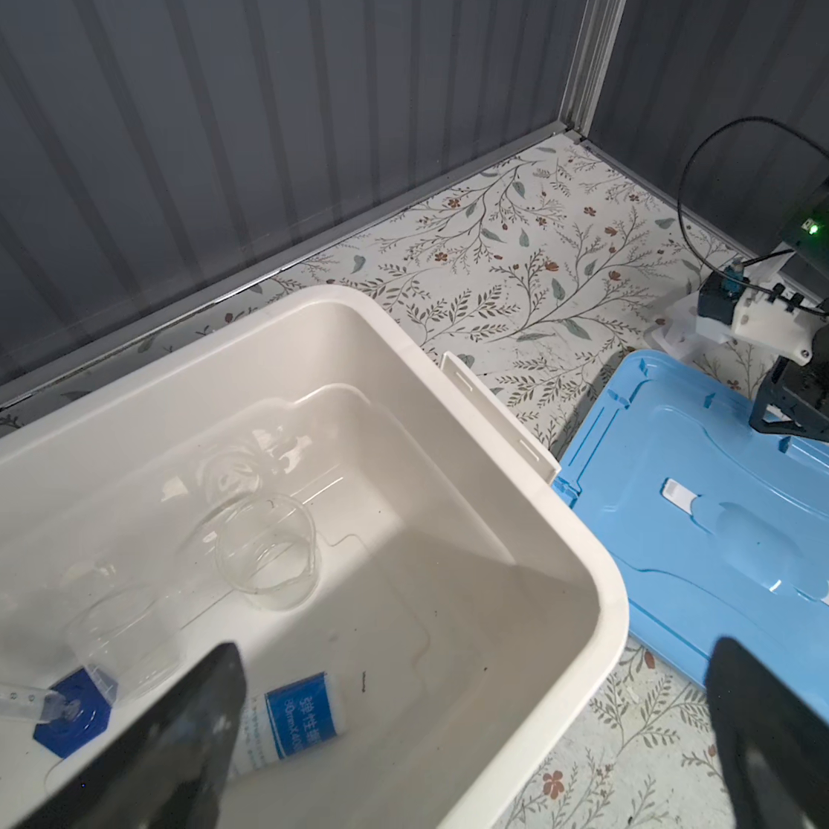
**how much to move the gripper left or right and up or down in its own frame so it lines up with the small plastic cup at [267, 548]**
149 mm to the left, then 180 mm down

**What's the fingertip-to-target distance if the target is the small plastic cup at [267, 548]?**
Approx. 321 mm

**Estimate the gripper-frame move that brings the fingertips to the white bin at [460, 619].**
6 mm to the left, then 215 mm down, then 189 mm forward

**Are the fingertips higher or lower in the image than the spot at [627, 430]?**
Lower

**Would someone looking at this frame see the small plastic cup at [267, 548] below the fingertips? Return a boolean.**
False

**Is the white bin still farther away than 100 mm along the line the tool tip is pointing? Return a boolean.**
True

